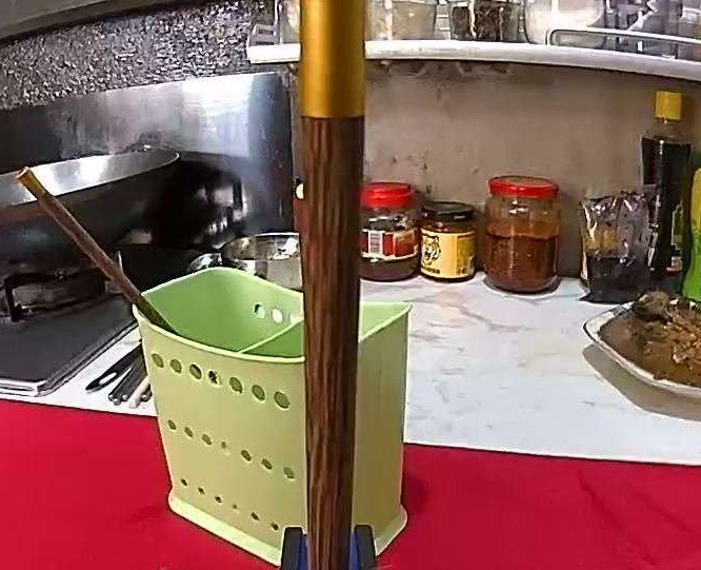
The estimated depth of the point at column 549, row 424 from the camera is 18.8 in.
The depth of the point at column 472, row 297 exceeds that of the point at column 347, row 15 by 27.3 in.
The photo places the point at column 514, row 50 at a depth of 24.8 in.
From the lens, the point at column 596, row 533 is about 13.6 in away.
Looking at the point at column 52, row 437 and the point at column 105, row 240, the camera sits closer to the point at column 52, row 437.
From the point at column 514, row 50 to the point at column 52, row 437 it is 22.3 in.
